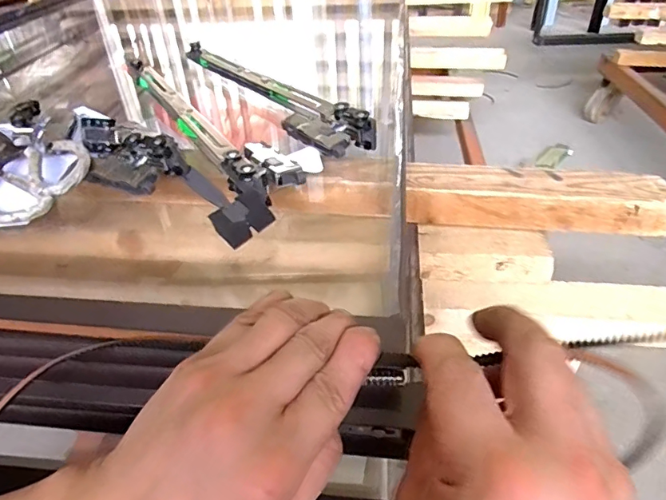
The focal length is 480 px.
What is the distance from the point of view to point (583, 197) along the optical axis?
0.410 metres

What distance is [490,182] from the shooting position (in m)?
0.432

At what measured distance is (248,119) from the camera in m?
1.057

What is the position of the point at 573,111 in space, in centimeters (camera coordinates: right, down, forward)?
(93.1, -53.6, 184.5)

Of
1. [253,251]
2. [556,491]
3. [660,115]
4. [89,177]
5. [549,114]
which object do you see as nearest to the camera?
[556,491]

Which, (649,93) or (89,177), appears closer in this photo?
(89,177)

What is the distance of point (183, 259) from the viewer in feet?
1.702

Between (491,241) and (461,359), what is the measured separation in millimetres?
320

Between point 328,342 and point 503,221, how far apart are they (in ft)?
0.926

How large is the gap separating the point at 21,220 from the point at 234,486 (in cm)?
30.4

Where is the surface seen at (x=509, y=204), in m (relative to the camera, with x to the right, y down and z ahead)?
(0.158, -0.040, 0.426)

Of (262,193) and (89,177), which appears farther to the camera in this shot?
(89,177)

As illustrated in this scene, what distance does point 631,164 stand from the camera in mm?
1472

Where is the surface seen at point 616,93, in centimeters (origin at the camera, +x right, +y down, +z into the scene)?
(98.8, -54.5, 166.6)

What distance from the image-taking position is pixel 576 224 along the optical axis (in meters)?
0.427

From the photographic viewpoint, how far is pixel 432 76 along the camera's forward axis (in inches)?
50.11

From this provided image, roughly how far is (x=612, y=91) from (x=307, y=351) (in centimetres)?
186.4

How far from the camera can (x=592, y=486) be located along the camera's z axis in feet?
0.512

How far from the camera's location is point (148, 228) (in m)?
0.509

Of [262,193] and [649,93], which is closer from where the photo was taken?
[262,193]

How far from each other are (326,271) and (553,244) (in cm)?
94.3

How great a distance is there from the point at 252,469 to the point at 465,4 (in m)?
1.347

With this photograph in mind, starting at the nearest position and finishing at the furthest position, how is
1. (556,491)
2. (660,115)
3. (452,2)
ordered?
(556,491) < (452,2) < (660,115)
